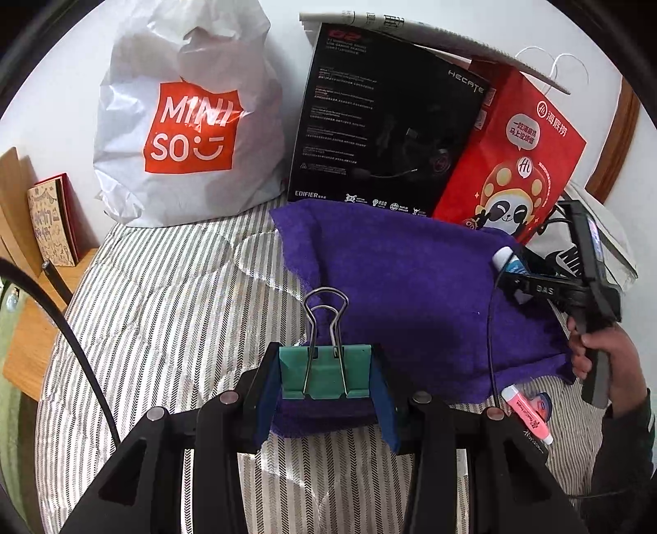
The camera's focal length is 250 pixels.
closest between the surface at (268, 172) and the surface at (340, 384):
the surface at (340, 384)
camera-to-surface at (388, 309) distance:
23 cm
the surface at (366, 160) z-depth:
27 cm
